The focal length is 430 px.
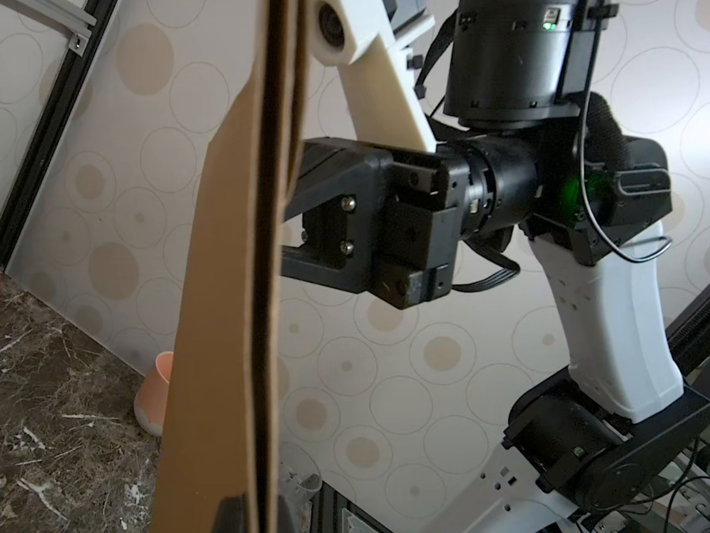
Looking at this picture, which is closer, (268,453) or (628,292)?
(268,453)

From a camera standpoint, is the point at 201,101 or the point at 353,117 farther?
the point at 201,101

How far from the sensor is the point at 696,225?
75.2 centimetres

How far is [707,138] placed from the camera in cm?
73.2

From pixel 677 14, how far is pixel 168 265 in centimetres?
81.5

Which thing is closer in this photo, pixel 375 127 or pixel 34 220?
pixel 375 127

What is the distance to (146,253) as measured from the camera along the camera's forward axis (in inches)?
28.39

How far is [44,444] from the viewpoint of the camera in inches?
18.04

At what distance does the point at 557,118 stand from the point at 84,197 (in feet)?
2.423

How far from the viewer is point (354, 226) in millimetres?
215

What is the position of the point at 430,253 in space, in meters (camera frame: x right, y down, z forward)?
(0.032, -0.005, 0.211)

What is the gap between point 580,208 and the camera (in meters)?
0.286

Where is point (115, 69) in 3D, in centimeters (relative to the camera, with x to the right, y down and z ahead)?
(-40.8, -31.8, 66.6)

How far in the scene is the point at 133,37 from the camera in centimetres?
66.0

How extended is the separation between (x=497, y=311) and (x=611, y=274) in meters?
0.446

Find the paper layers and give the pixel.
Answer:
[221,323]

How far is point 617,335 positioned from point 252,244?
354 millimetres

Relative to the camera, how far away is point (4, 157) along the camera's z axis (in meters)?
0.608
